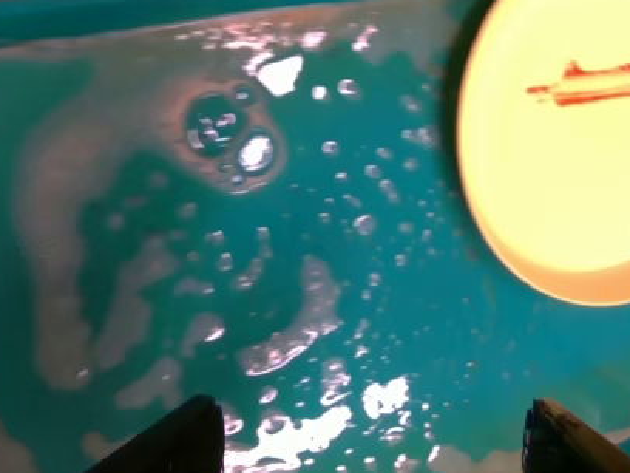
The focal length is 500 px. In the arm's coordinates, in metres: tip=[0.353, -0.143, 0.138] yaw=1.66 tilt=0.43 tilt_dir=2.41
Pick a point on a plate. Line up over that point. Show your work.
Plate: pixel (624, 104)
Spot straight below the gripper: (272, 266)
Error right in the picture ≈ 0.185 m
Error up in the picture ≈ 0.078 m
Picture right, in the arm's axes = (cos(yaw), sin(yaw)) = (cos(1.66), sin(1.66)) = (-0.089, 0.996)
Picture up, in the arm's axes = (-sin(yaw), cos(yaw)) = (-0.996, -0.089)
Move = error right * picture right + error up * picture up = 0.185 * (-0.089, 0.996) + 0.078 * (-0.996, -0.089) = (-0.094, 0.177) m
Target = tip + move = (0.353, -0.143) + (-0.094, 0.177) = (0.259, 0.034) m
Distance to move = sqrt((-0.094)^2 + 0.177^2) = 0.200 m
Lined up already (within 0.02 m)? 0.200 >= 0.02, so no
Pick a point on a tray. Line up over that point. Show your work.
Tray: pixel (127, 271)
Spot straight below the gripper: (272, 266)
Error right in the picture ≈ -0.060 m
Error up in the picture ≈ 0.000 m
Picture right, in the arm's axes = (cos(yaw), sin(yaw)) = (cos(1.66), sin(1.66)) = (-0.089, 0.996)
Picture up, in the arm's axes = (-sin(yaw), cos(yaw)) = (-0.996, -0.089)
Move = error right * picture right + error up * picture up = -0.060 * (-0.089, 0.996) + 0.000 * (-0.996, -0.089) = (0.005, -0.060) m
Target = tip + move = (0.353, -0.143) + (0.005, -0.060) = (0.358, -0.203) m
Distance to move = sqrt(0.005^2 + (-0.060)^2) = 0.060 m
Lined up already (within 0.02 m)? 0.060 >= 0.02, so no
